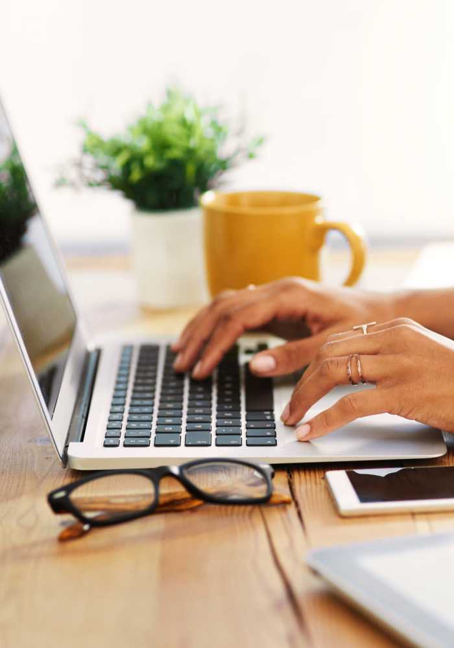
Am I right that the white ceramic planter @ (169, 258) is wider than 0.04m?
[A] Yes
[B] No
A
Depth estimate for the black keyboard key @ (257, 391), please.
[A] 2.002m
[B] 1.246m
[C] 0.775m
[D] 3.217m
C
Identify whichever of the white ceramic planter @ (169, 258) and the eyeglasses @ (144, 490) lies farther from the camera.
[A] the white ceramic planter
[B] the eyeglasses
A
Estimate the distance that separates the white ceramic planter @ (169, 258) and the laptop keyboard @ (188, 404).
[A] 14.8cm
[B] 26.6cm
B
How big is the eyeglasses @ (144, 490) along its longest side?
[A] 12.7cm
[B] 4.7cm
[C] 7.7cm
A
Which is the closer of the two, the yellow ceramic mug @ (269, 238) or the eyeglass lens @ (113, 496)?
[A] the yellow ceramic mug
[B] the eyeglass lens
B
